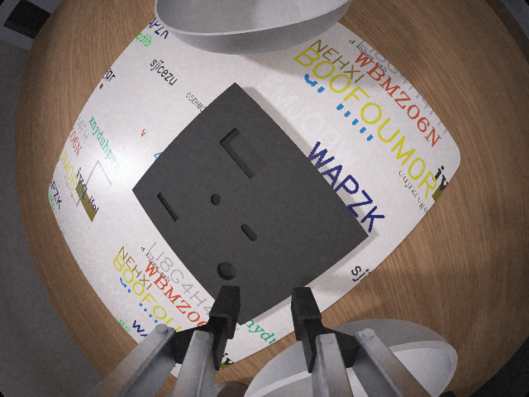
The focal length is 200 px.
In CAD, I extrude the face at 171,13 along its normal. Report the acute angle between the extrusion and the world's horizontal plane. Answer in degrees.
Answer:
17 deg.
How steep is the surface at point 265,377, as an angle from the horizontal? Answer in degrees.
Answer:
85 deg.
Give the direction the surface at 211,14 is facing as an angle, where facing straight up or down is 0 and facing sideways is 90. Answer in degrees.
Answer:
31 deg.
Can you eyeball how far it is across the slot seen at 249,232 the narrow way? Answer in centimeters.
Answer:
0.5 centimeters.
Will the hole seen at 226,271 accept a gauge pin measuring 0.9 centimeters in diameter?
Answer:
Yes.
